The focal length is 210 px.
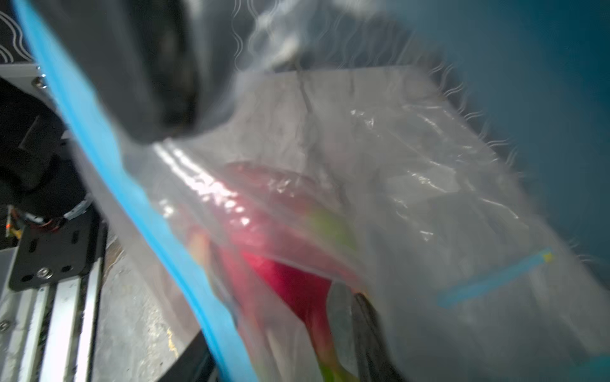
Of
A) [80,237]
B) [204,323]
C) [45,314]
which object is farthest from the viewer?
[80,237]

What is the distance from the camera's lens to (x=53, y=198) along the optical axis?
10.45 inches

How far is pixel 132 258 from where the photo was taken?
267 millimetres

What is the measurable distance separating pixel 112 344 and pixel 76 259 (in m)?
0.101

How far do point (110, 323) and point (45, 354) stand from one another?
0.055m

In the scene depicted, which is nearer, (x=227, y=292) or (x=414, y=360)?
(x=227, y=292)

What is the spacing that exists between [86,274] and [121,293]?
1.89 inches

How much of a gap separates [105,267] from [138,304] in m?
0.060

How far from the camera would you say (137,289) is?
0.829ft

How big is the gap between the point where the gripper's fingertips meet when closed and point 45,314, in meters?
0.309

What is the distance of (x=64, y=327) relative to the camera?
0.225m

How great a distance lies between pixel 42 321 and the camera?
225 millimetres

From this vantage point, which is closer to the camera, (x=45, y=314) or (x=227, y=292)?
(x=227, y=292)

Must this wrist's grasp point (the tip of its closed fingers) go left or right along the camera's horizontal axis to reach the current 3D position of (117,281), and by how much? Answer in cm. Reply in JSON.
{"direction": "left", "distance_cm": 21.3}

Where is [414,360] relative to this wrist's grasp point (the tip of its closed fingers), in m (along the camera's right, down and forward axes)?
(0.144, 0.146, 0.165)

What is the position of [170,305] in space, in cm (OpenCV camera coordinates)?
(-14.8, 12.9, 25.0)

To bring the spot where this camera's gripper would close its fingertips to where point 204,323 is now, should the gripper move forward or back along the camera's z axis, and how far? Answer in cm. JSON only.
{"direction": "back", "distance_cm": 2.2}

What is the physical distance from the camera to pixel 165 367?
225mm

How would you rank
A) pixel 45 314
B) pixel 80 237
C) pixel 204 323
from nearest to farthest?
1. pixel 204 323
2. pixel 45 314
3. pixel 80 237

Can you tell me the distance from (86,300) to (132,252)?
0.059 metres

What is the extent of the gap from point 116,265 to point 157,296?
0.064 meters

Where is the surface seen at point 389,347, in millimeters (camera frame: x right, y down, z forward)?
(28, 45, 65)

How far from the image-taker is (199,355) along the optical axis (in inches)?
2.52

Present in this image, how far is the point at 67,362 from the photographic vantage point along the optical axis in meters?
0.215

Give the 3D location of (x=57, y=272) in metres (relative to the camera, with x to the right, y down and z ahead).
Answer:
(-0.270, 0.090, 0.240)

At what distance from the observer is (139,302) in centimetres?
24.7

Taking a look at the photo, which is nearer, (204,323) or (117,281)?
(204,323)
